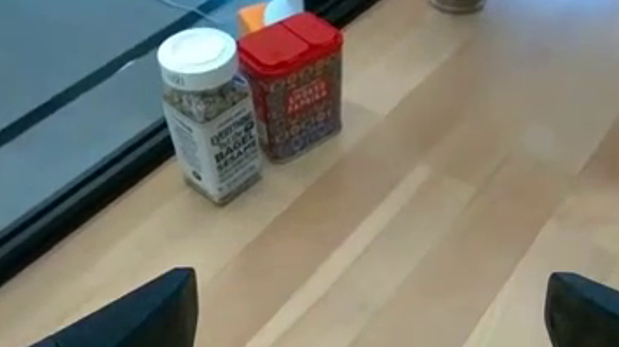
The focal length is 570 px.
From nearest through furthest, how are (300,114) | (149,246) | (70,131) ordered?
1. (149,246)
2. (300,114)
3. (70,131)

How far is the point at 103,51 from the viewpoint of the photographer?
80.94 inches

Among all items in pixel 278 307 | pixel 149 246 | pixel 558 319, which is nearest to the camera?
pixel 558 319

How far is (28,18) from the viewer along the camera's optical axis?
87.43 inches

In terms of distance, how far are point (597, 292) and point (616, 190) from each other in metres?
0.330

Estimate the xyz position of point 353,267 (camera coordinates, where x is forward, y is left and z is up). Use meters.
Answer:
(0.344, -0.027, -0.058)

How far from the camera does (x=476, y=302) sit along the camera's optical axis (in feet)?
1.064

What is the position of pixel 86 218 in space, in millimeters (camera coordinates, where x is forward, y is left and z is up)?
(375, 149, -30)

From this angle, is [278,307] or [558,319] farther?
[278,307]

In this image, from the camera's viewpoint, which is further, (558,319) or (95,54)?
(95,54)

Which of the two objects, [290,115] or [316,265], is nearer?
[316,265]

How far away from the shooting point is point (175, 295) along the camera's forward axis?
3.61 inches

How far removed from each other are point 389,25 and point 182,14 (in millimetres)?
1846

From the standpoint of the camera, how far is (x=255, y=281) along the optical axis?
1.114 feet

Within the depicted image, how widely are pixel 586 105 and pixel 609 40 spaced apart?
97 mm

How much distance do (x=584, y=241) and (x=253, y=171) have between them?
218mm

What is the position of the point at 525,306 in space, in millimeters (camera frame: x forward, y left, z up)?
(322, -125, -77)

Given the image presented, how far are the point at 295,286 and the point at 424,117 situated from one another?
7.03 inches

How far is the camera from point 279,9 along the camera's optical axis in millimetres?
1609

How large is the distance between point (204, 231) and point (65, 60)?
1.888 metres

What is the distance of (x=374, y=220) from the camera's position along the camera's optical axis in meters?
0.369

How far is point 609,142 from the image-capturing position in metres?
0.412

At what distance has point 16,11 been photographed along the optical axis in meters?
2.264
